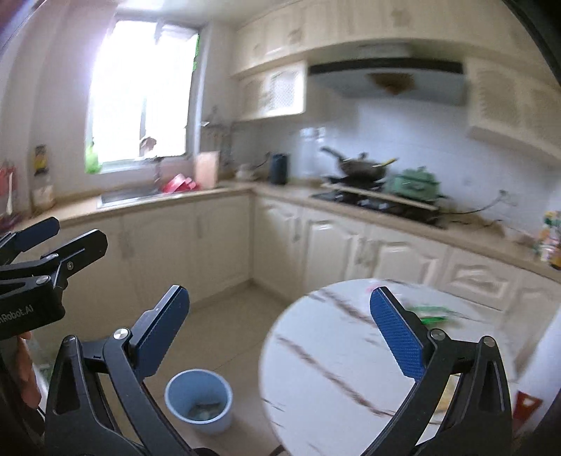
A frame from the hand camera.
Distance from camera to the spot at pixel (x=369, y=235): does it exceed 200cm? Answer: no
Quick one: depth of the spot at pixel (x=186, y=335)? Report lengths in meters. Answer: Around 1.167m.
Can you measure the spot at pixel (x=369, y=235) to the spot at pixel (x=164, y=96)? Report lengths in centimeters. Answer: Roughly 189.9cm.
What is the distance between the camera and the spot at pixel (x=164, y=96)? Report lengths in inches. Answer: It's 57.1in away.
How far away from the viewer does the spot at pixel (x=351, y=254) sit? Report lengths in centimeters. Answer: It's 110.4cm away.
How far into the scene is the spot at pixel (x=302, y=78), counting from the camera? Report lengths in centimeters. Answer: Roughly 135.7cm.
